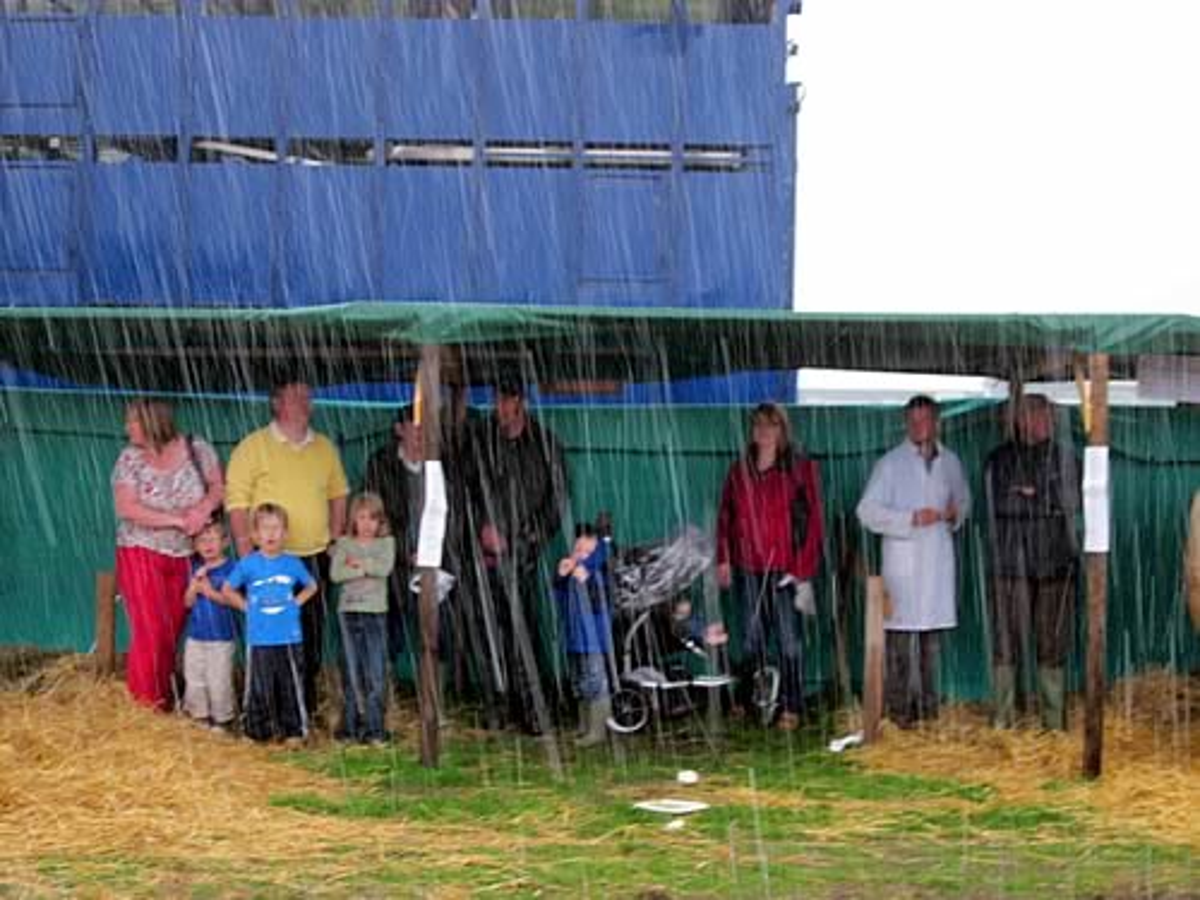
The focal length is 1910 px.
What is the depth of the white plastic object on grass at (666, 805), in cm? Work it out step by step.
Endpoints: (632, 806), (709, 806)
True size ≈ 35.2 cm
Apparent size = 709 - 632 = 77 px
Distance = focal length × true size / apparent size = 1910 × 35.2 / 77 = 873.1 cm
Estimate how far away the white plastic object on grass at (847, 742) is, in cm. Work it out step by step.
Endpoints: (828, 749), (864, 737)
True size ≈ 20.8 cm
Apparent size = √((864 - 828)² + (749 - 737)²) = 38 px
Distance = focal length × true size / apparent size = 1910 × 20.8 / 38 = 1045.5 cm
